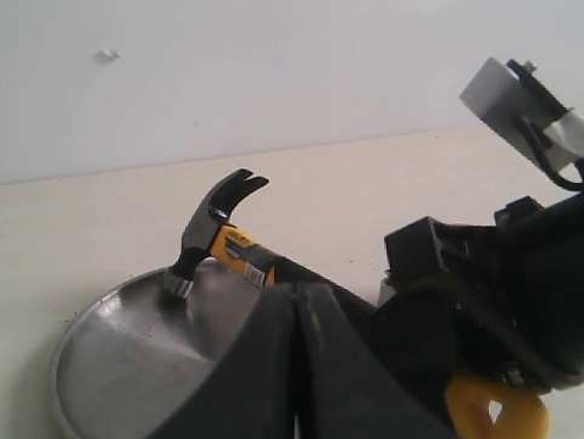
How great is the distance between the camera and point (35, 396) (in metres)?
0.364

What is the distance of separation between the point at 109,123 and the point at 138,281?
22.2 cm

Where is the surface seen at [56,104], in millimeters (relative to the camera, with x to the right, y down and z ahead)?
(-226, -111, 570)

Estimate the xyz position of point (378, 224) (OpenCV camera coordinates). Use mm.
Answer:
(81, 5, 564)

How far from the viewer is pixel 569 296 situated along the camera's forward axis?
23.3cm

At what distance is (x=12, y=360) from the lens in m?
0.390

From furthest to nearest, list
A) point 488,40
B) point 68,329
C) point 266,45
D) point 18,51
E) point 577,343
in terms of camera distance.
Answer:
point 488,40
point 266,45
point 18,51
point 68,329
point 577,343

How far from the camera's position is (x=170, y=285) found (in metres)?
0.429

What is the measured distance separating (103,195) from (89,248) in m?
0.095

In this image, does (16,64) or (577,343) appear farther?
(16,64)

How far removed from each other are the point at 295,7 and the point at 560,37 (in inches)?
15.21

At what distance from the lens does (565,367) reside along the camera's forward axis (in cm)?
24.1

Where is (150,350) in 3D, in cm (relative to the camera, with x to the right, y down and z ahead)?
(-9.3, 8.5, 40.3)

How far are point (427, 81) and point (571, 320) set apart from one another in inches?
21.44

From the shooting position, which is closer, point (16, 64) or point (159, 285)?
point (159, 285)

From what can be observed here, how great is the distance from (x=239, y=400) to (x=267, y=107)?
60.5 cm

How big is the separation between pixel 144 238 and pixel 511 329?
0.358 m

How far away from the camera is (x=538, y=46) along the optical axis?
772 millimetres

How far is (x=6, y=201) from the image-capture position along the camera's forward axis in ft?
1.853

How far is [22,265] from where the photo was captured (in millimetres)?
480

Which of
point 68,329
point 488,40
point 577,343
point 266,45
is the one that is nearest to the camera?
point 577,343

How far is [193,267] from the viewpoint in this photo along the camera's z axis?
0.419 metres
